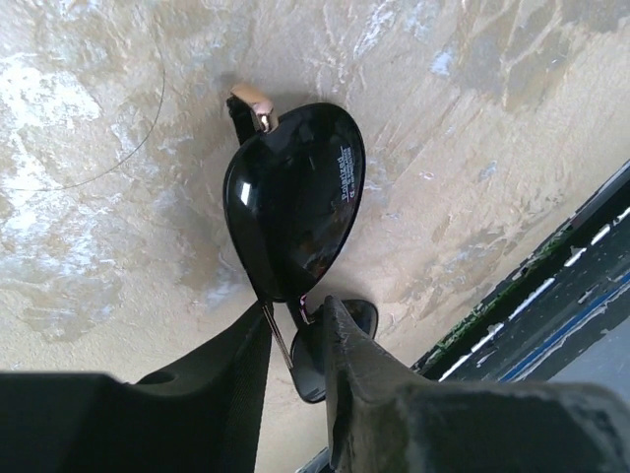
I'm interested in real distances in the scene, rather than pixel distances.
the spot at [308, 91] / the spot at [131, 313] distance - 0.10 meters
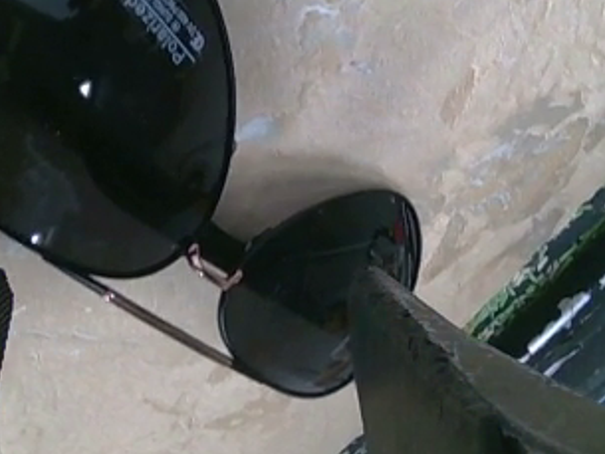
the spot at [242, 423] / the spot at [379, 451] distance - 0.11 meters
